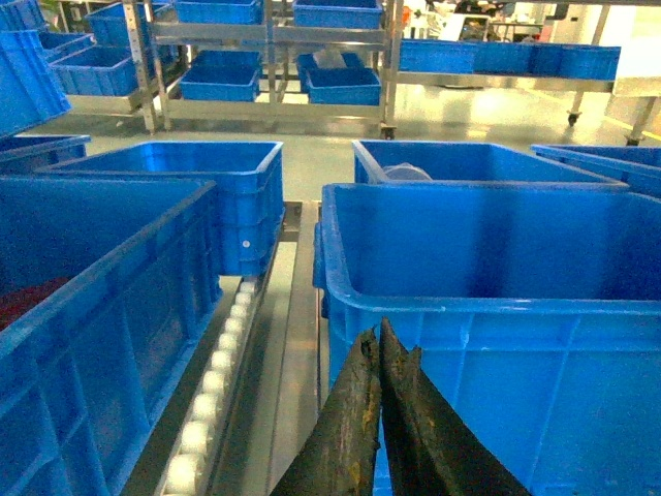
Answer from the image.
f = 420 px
- So how far away from us is the roller lane @ (212, 382) in this picture in millimeters?
= 428
- Find the depth of point (27, 56). Give it in millimeters.
= 828
- Is point (255, 317) further back in the scene than point (20, 83)? (Y/N)
= N
- What distance separates point (392, 160) from the camera in millimeters?
= 982
- Which is farther away in this picture, point (385, 190) or point (199, 471)?
= point (385, 190)
- From where this photo was taken, how far away is point (170, 405) in millimeters?
= 435
- In the actual world, point (255, 317) is how far from the roller lane @ (212, 382) in millimeters?
= 162
